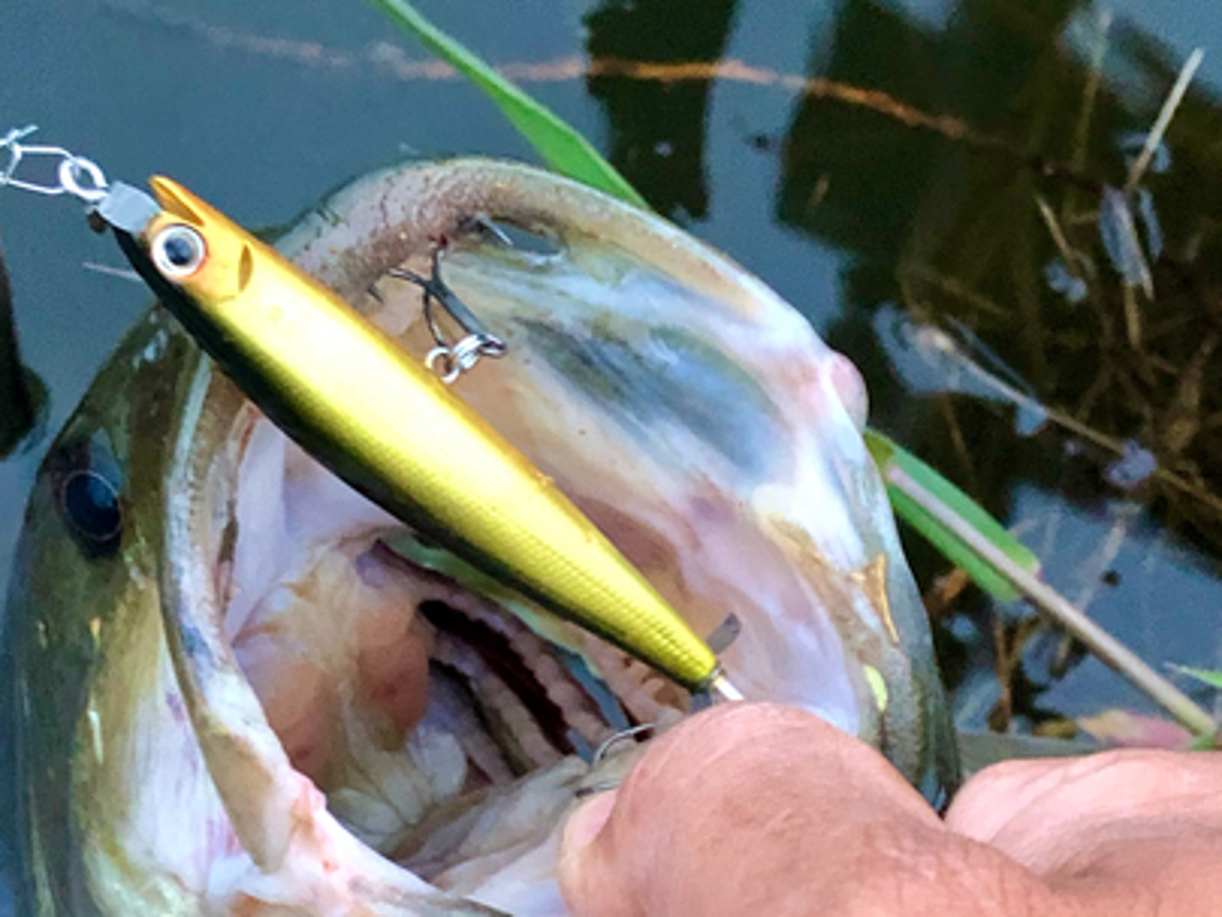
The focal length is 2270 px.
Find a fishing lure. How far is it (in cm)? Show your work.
Position in the image: (390, 426)
Edges: (107, 197), (734, 698)
Size in pixels = sqrt((734 - 107)^2 + (698 - 197)^2) = 803 px
True size: about 9.3 cm
Distance from the camera = focal length * true size / size in pixels = 2270 * 9.3 / 803 = 26.3 cm
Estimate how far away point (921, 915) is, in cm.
23.0
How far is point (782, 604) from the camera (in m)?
0.301
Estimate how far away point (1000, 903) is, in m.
0.232
